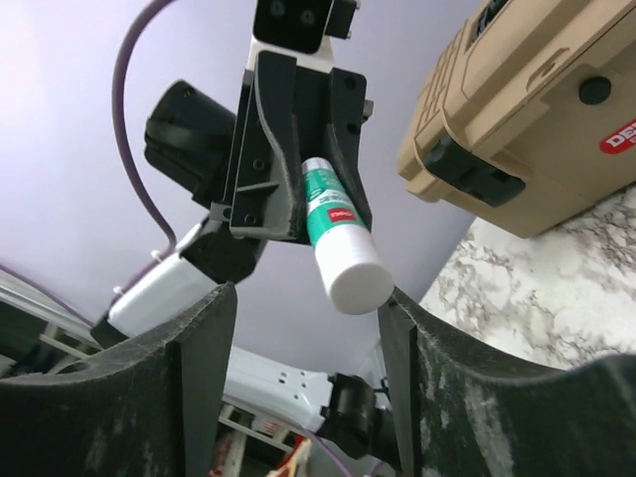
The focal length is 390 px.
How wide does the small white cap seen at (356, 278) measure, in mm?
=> 17mm
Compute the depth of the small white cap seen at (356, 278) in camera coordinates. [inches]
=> 4in
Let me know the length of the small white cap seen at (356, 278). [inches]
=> 1in
